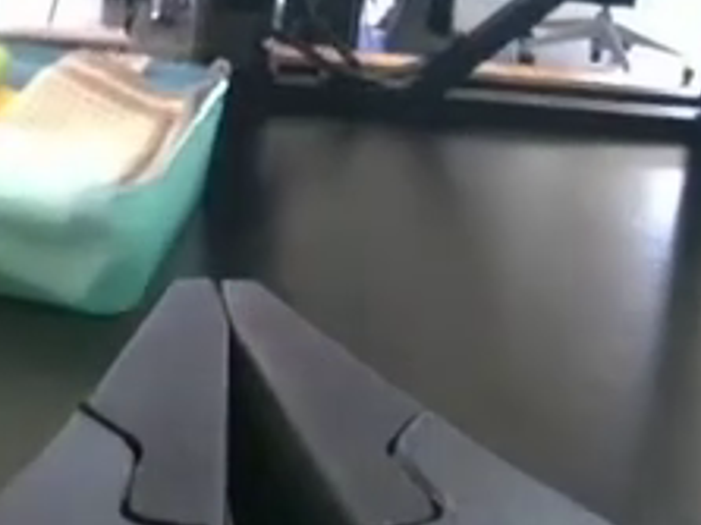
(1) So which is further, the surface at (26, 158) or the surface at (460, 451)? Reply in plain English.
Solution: Comparing the surface at (460, 451) and the surface at (26, 158), the more distant object is the surface at (26, 158).
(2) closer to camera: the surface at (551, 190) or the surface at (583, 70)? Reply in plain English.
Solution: Checking the surface at (551, 190) against the surface at (583, 70), the one with less depth is the surface at (551, 190).
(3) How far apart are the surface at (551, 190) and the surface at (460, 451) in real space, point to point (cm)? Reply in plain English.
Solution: From the surface at (551, 190) to the surface at (460, 451) it is 59.2 centimetres.
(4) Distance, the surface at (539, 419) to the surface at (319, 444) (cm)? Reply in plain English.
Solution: Measured in 3D, the distance from the surface at (539, 419) to the surface at (319, 444) is 36.9 centimetres.
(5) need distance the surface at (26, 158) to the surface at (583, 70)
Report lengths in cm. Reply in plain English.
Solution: The straight-line distance between the surface at (26, 158) and the surface at (583, 70) is 52.1 centimetres.
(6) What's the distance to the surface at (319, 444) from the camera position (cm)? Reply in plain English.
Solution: The camera is separated from the surface at (319, 444) by 7.3 centimetres.
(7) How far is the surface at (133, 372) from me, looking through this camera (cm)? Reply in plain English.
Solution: The surface at (133, 372) lies at roughly 8.2 centimetres from the camera.
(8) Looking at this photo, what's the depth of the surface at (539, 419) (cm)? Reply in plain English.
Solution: Along the camera's viewing axis, the surface at (539, 419) is 43.1 centimetres out.
